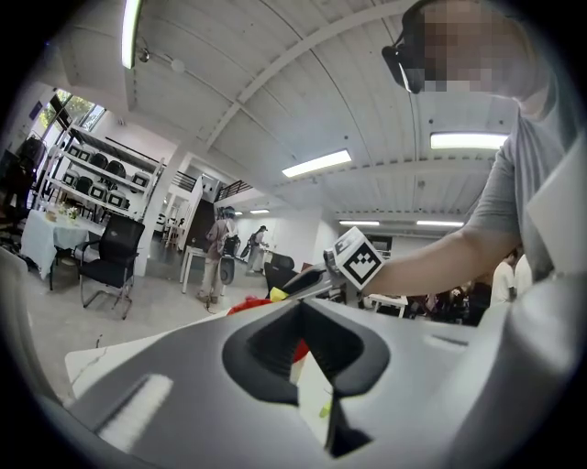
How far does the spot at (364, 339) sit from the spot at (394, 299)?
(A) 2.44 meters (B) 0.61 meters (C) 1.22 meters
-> (A) 2.44 meters
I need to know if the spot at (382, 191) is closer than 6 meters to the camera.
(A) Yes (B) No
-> (A) Yes
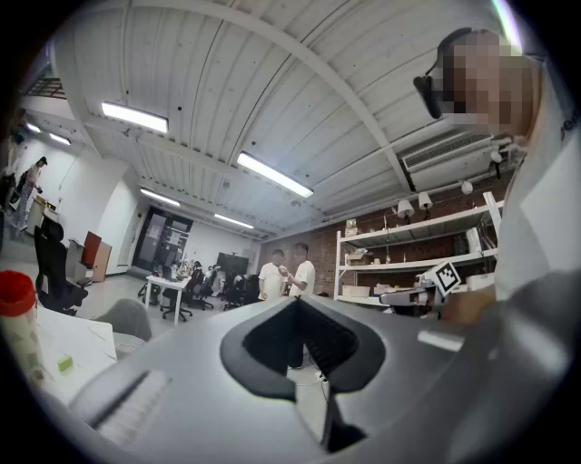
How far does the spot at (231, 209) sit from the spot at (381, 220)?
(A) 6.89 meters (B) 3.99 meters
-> (B) 3.99 meters
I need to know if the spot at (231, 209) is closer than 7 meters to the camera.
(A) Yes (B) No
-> (A) Yes
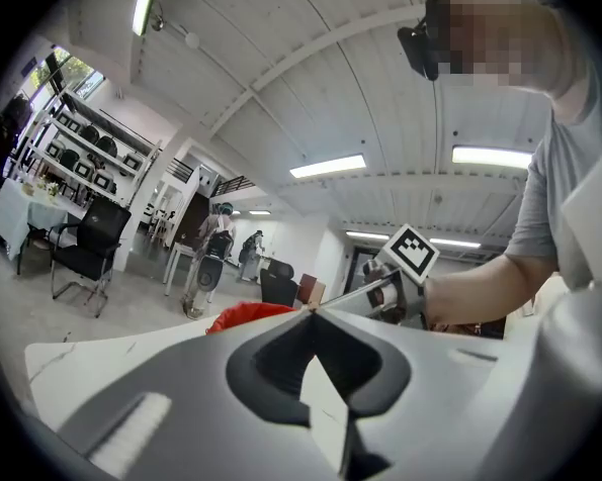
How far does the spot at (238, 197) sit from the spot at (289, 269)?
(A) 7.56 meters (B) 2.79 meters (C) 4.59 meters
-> (C) 4.59 meters
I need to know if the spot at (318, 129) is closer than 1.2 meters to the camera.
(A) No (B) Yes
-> (A) No
